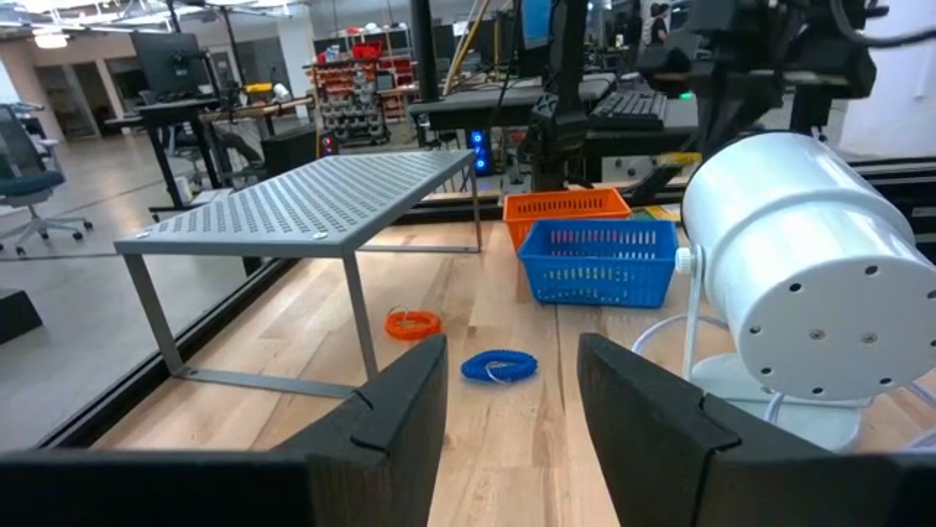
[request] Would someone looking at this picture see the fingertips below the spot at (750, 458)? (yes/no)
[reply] No.
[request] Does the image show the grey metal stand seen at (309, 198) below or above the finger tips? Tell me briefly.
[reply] In the image, the grey metal stand seen at (309, 198) is above the finger tips.
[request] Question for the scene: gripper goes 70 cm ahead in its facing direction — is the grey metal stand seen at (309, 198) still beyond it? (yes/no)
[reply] No
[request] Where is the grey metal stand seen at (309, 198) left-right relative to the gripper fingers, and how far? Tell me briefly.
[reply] 16.5 cm left or so.
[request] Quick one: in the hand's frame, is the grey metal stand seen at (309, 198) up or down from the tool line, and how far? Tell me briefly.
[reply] You'd move 3.5 cm down.
